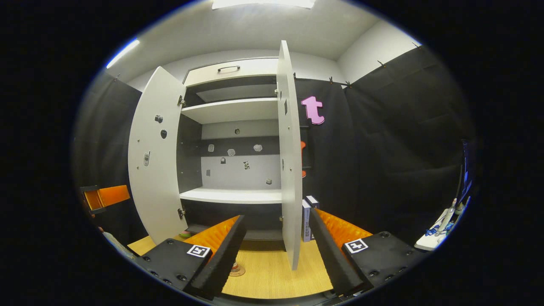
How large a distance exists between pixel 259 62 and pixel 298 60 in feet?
5.76

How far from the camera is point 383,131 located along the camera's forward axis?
80.7 centimetres

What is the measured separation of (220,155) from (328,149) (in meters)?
0.82

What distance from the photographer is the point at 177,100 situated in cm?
48.7

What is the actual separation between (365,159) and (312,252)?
0.91 m

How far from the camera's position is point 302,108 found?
106.7cm

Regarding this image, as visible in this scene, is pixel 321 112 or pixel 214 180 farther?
pixel 321 112

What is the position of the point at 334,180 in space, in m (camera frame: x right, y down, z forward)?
(0.501, 0.225, 1.008)

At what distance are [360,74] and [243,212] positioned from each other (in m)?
2.45

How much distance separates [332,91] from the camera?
1.10 metres

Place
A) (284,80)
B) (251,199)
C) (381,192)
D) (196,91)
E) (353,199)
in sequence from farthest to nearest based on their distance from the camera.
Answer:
(353,199) > (381,192) > (196,91) > (251,199) > (284,80)

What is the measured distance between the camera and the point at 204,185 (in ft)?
2.67

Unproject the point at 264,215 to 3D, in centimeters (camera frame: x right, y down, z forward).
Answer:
(-5.0, 42.2, 78.7)

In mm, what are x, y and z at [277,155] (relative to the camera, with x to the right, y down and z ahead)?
(34, -5, 870)

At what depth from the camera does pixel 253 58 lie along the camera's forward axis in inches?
22.91

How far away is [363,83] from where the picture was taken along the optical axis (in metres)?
0.92

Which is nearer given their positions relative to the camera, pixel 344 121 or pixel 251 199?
pixel 251 199

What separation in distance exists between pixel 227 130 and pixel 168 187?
557 mm

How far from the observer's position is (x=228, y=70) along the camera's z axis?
57.0 centimetres

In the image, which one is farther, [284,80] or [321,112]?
[321,112]

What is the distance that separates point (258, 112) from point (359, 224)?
131.3cm

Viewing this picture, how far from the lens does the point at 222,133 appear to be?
85.3 centimetres

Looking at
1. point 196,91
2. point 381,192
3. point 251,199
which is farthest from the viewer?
point 381,192
